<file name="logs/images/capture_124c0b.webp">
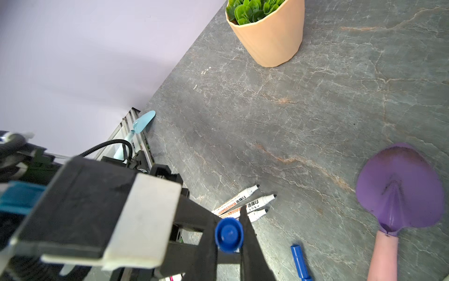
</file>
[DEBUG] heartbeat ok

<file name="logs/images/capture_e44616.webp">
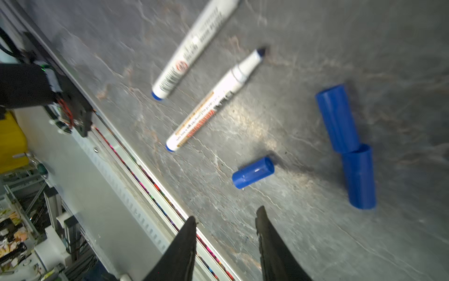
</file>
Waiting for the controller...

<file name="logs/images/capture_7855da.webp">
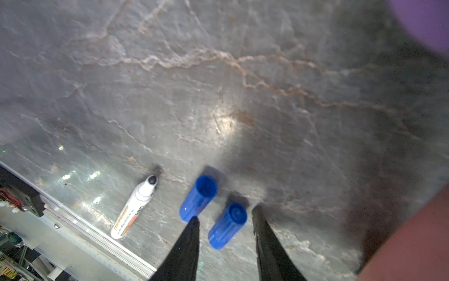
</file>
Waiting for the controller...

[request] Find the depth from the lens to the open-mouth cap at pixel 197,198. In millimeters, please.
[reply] 91 millimetres.
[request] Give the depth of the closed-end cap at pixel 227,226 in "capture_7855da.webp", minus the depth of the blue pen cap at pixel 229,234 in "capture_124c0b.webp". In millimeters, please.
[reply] 25 millimetres.
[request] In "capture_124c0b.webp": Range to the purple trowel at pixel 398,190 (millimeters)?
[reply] 181 millimetres.
